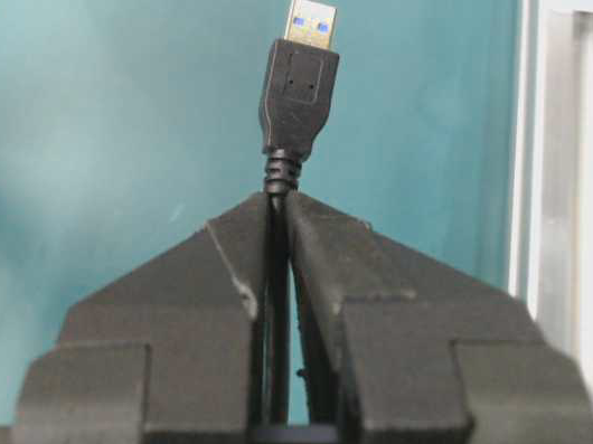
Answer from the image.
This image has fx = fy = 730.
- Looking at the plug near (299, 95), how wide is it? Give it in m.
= 0.015
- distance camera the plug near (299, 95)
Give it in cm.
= 16.1
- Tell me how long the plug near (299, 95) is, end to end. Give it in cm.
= 4.6
